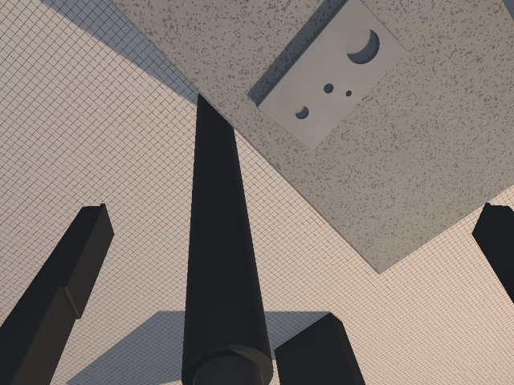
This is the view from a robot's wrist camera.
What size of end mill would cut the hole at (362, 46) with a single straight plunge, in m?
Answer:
0.02
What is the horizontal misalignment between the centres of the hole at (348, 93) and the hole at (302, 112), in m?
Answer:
0.03
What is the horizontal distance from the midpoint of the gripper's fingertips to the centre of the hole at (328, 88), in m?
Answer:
0.06
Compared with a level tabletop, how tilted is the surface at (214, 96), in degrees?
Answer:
0
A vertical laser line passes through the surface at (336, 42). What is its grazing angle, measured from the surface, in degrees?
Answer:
90
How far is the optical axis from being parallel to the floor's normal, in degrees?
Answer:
31
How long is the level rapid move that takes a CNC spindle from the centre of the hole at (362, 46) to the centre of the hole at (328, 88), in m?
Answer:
0.03
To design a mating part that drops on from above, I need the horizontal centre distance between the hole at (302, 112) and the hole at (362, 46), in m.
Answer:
0.06
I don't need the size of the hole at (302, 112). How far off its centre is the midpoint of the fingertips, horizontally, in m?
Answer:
0.05
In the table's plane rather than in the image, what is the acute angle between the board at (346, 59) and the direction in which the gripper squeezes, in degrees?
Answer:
49
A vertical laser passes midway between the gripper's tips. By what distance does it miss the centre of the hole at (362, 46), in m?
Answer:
0.08
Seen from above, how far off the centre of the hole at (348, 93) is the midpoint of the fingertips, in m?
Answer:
0.07
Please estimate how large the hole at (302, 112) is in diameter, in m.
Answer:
0.01
